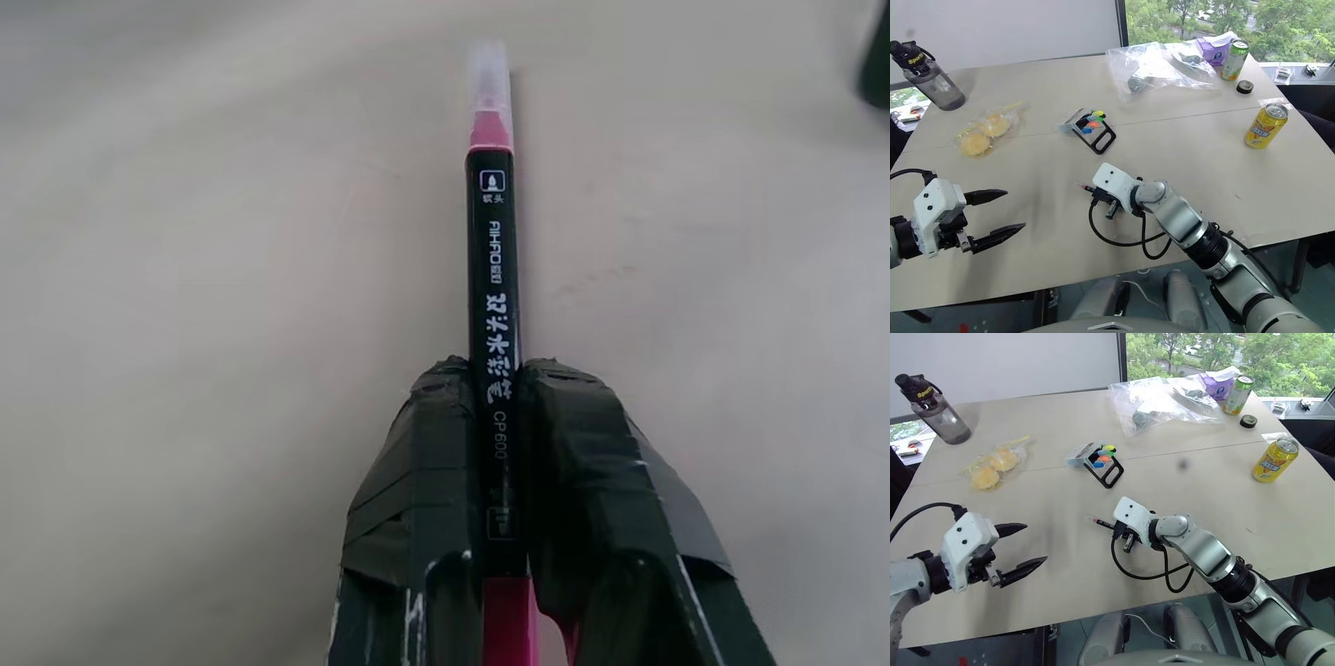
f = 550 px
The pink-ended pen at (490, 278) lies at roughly 0.10 m from the camera.
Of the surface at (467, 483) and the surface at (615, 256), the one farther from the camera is the surface at (615, 256).
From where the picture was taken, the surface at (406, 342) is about 0.10 m away.
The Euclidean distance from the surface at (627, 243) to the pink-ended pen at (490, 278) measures 0.03 m.
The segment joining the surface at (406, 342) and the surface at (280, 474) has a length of 0.03 m.
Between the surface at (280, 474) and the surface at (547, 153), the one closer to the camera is the surface at (280, 474).
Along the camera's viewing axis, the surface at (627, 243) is 0.11 m out.
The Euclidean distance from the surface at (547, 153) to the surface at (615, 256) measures 0.03 m.
